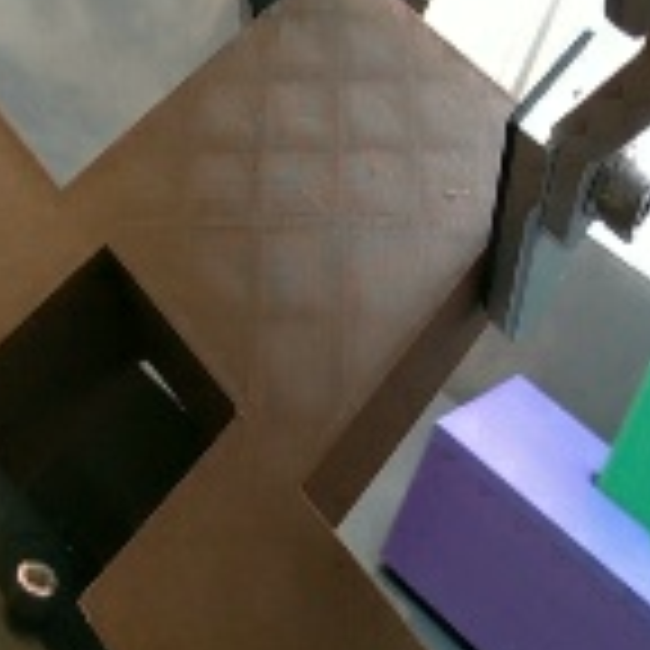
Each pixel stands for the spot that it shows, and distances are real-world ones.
- Can you estimate how far the spot at pixel (11, 358) is from the spot at pixel (363, 417)?
- 6 centimetres or so.
- how far away is the spot at pixel (543, 196) from the camera in this shot
- It's 11 centimetres away.
- Tell me how far into the scene the spot at pixel (277, 309) sits, measured from the camera.
- The camera is 12 centimetres from the spot at pixel (277, 309).
- closer to camera: the spot at pixel (11, 358) or the spot at pixel (593, 381)?
- It looks like the spot at pixel (11, 358) is nearer.
- What depth would a depth sensor at the camera report for the spot at pixel (363, 417)?
- The camera is 11 centimetres from the spot at pixel (363, 417).
- From the camera's point of view, how much farther is the spot at pixel (106, 286) than the spot at pixel (241, 575)?
- Roughly 3 centimetres.
- How far is the spot at pixel (106, 286) located from the spot at pixel (277, 309)?
- They're about 3 centimetres apart.
